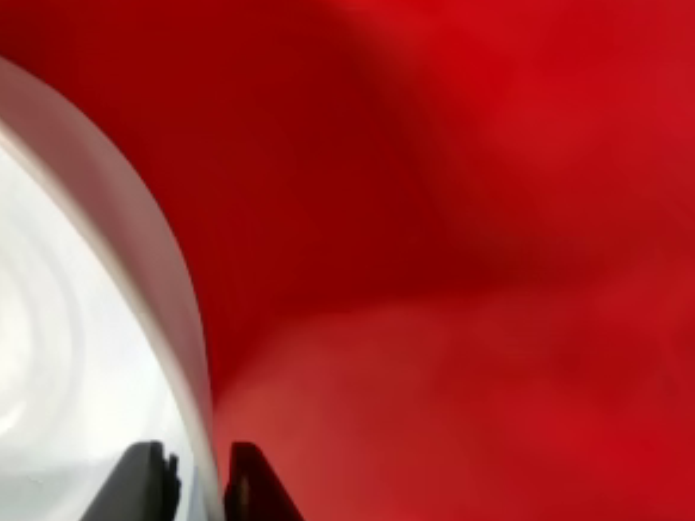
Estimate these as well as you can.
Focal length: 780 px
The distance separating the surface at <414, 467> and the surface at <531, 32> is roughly 6.7 centimetres.
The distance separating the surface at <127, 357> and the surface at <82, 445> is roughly 2.0 centimetres.
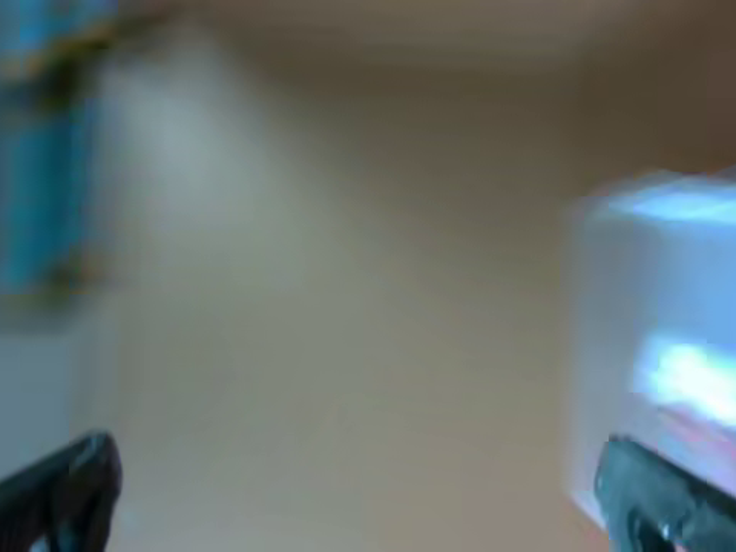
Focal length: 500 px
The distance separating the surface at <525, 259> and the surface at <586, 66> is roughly 32.3 centimetres.
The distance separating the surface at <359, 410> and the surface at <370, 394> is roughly 2.8 centimetres.
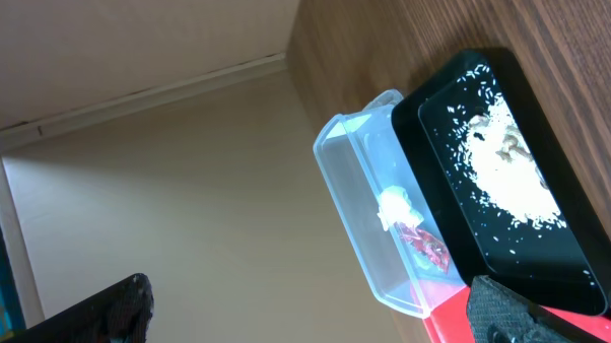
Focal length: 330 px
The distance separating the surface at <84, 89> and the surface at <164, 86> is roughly 17.5 centimetres.
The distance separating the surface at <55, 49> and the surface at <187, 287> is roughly 54.5 centimetres.
